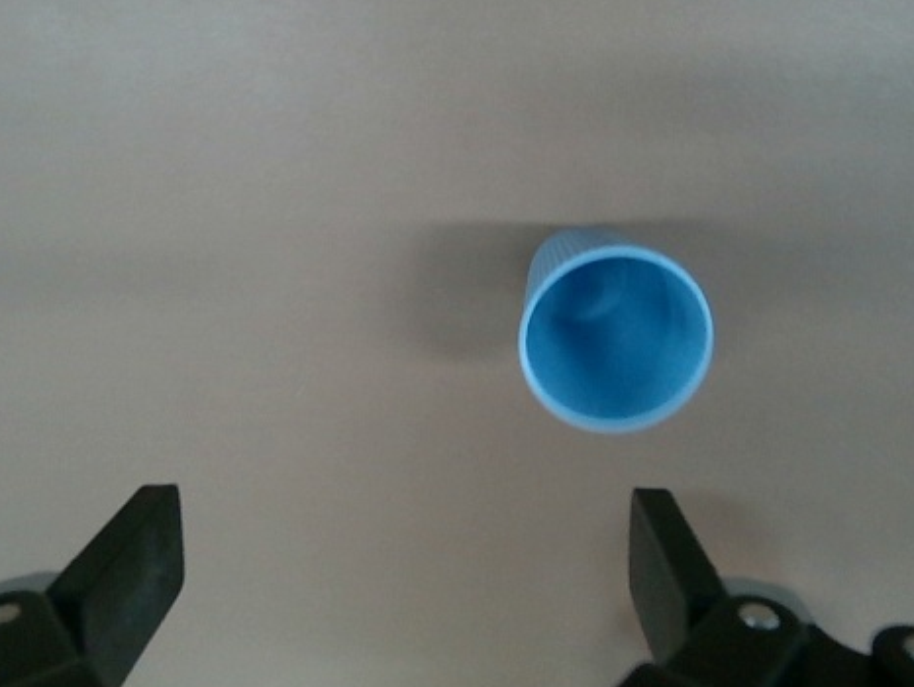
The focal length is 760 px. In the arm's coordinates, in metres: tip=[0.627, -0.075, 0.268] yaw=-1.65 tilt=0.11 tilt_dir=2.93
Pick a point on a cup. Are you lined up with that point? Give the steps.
Cup: pixel (614, 340)
Where the gripper would land: (441, 263)
Error right in the picture: about 0.091 m
Error up in the picture: about -0.036 m
Picture right, in the arm's axes = (cos(yaw), sin(yaw)) = (cos(-1.65), sin(-1.65)) = (-0.079, -0.997)
Picture up, in the arm's axes = (-sin(yaw), cos(yaw)) = (0.997, -0.079)
Move = error right * picture right + error up * picture up = 0.091 * (-0.079, -0.997) + (-0.036) * (0.997, -0.079) = (-0.043, -0.088) m
New position = tip + move = (0.627, -0.075) + (-0.043, -0.088) = (0.584, -0.163) m
Length of the move = sqrt((-0.043)^2 + (-0.088)^2) = 0.098 m
Lined up (within 0.02 m)? 0.098 >= 0.02, so no
